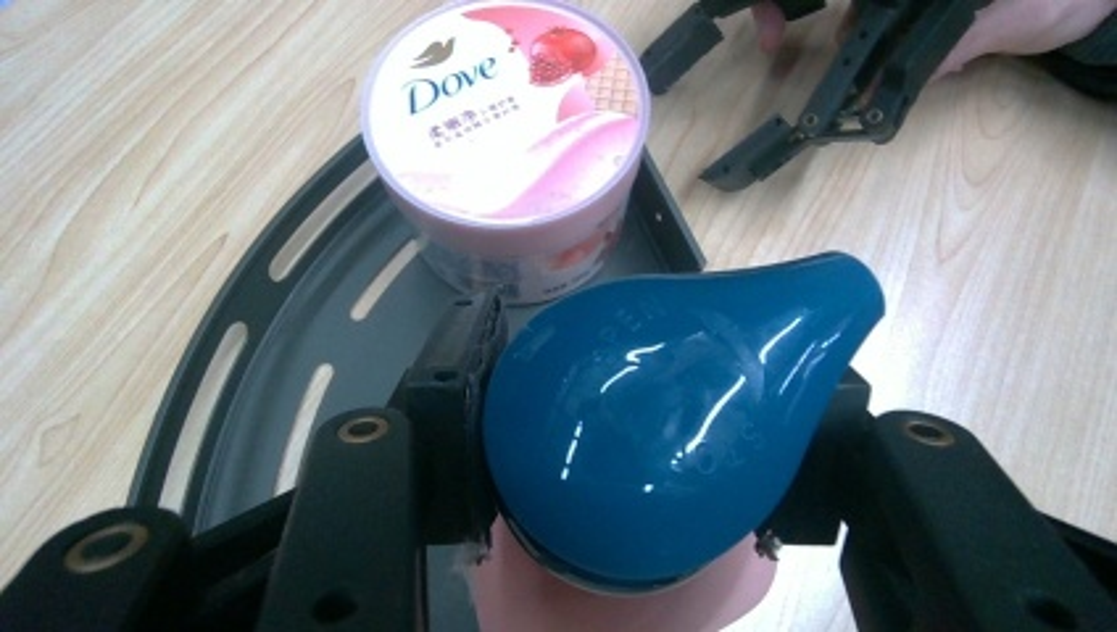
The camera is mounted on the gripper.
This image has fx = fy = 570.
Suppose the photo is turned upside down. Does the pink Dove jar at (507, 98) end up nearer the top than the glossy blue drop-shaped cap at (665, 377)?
no
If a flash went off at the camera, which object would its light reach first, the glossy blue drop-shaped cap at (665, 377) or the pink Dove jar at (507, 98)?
the glossy blue drop-shaped cap
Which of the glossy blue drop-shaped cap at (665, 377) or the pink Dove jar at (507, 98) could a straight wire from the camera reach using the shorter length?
the glossy blue drop-shaped cap
